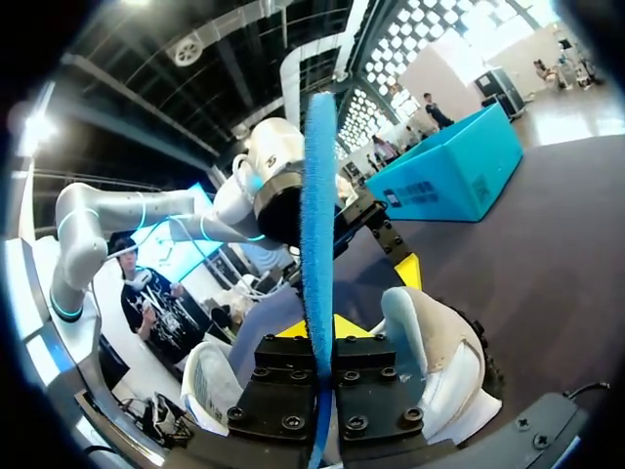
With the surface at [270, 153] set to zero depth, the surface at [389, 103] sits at 5287 mm.
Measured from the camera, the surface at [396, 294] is 93 mm away.
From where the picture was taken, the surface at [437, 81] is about 3586 mm away.
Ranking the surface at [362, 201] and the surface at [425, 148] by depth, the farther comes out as the surface at [425, 148].
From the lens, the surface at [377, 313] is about 285 mm away.
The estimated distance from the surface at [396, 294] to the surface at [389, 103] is 7439 mm.
